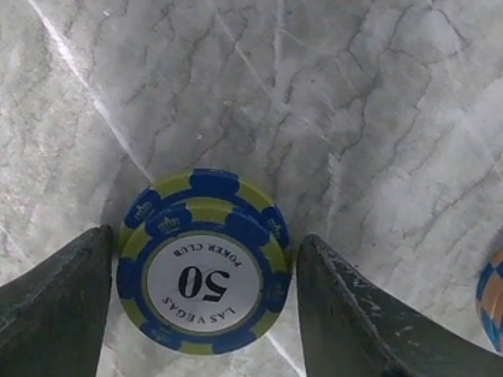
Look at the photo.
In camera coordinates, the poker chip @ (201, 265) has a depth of 138 mm.
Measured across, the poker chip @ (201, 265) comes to 38 mm.
